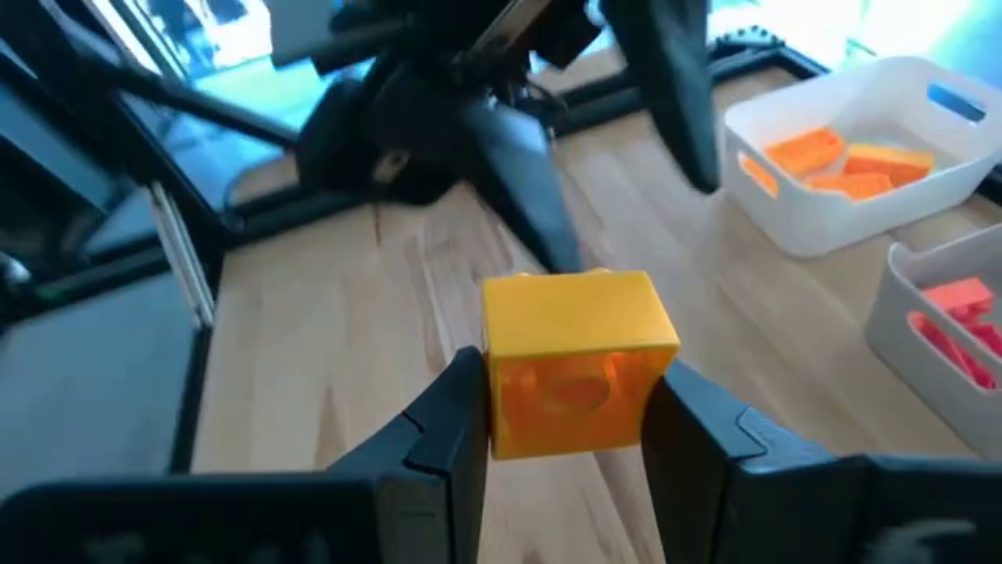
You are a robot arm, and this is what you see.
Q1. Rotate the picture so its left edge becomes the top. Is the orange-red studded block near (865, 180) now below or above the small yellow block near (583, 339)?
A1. below

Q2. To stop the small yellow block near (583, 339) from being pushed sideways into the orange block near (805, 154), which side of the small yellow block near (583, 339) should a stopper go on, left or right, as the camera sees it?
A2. right

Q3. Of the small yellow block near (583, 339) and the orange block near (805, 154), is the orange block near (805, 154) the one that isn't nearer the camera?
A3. yes

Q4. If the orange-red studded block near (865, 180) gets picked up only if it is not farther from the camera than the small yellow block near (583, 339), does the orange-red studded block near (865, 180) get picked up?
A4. no

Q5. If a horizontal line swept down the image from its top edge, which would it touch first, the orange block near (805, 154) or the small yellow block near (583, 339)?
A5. the orange block

